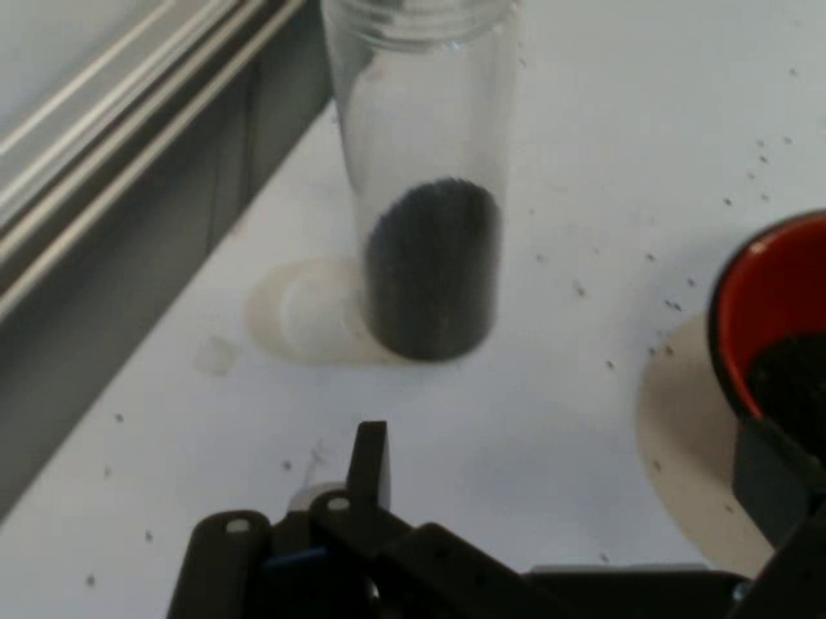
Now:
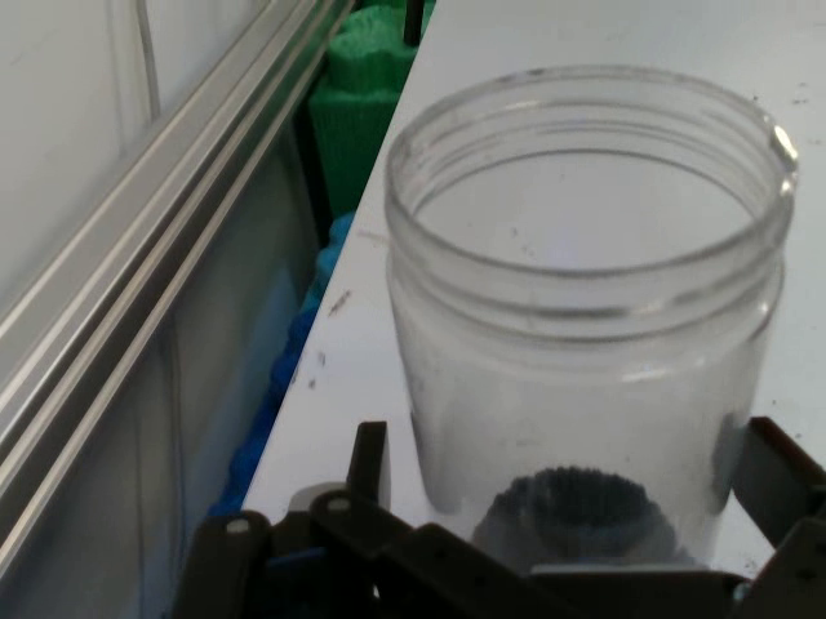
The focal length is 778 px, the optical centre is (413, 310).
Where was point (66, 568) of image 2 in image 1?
[152, 242]
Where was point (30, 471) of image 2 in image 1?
[138, 141]
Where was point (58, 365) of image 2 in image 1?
[168, 73]
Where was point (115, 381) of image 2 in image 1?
[206, 99]
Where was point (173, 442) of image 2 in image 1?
[247, 180]
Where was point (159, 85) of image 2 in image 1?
out of view
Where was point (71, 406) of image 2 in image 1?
[172, 106]
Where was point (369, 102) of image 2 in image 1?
out of view
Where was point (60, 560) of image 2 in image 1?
[148, 235]
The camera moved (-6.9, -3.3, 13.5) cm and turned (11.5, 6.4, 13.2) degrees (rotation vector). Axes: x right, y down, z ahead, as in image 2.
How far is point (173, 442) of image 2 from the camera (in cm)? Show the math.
Match in image 1: (247, 180)
Lens distortion: small
With the camera's turn undone = (247, 180) rotated by (-11.5, -6.4, -13.2) degrees = (148, 387)
Disparity in y = 387 - 442 = -55 px
Pixels from centre = 387 - 310 = 77 px
Depth = (focal length * move down - pixels from centre * move ahead) / disparity = (778 * (-3.3) - 77 * 13.5) / (-55) = (-2567.4 - 1039.5) / (-55) = -3606.9 / (-55) = 65.6 cm
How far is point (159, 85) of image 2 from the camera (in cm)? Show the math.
Match in image 1: out of view, so can't triangulate
Depth ≈ 60.6 cm
